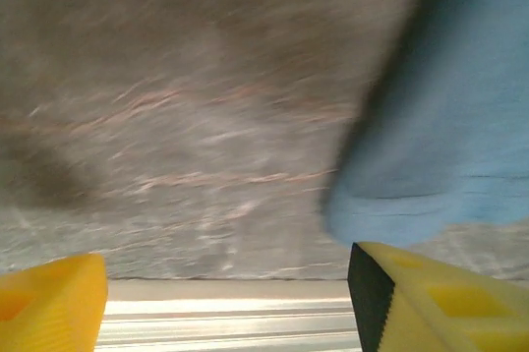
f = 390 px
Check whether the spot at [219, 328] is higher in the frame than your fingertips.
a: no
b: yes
a
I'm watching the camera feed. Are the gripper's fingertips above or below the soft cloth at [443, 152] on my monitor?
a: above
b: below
b
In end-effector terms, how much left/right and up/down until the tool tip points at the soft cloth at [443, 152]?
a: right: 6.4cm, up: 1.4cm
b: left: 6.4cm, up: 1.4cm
a
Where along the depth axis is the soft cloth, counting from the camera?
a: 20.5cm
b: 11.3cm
b
